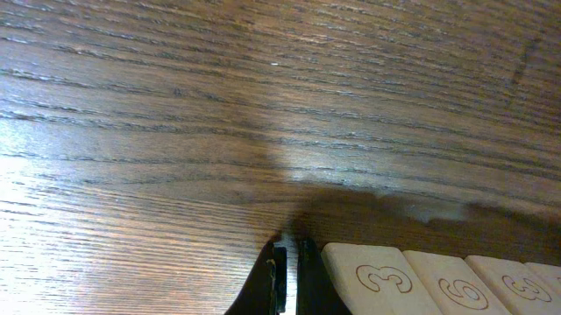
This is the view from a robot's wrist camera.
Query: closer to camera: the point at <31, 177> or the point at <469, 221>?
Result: That's the point at <31, 177>.
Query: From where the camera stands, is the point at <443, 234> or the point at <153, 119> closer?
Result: Should be the point at <153, 119>.
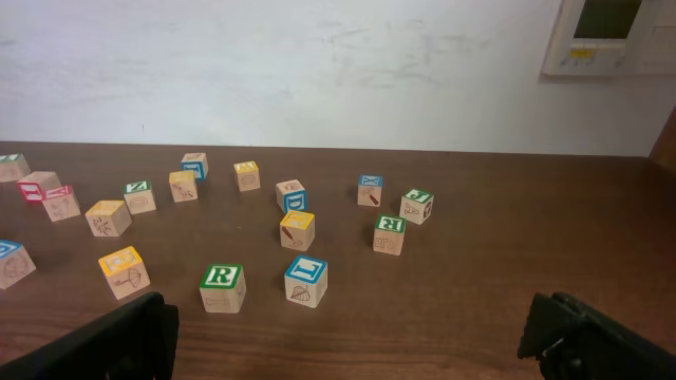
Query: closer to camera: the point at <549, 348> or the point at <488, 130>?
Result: That's the point at <549, 348>.
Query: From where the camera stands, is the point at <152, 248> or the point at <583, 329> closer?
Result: Should be the point at <583, 329>.
